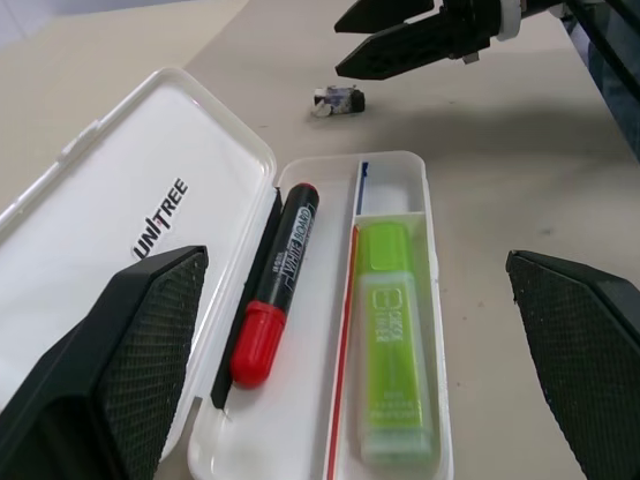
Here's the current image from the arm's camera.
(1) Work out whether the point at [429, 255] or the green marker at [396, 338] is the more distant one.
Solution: the point at [429, 255]
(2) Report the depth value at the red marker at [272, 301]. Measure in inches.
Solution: approximately 8 inches
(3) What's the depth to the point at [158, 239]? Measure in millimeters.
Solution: approximately 185 millimeters
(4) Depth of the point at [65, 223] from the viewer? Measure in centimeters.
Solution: approximately 16 centimeters
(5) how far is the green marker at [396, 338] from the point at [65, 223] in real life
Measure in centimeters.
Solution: approximately 13 centimeters
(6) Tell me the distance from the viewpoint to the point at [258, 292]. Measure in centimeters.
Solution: approximately 20 centimeters
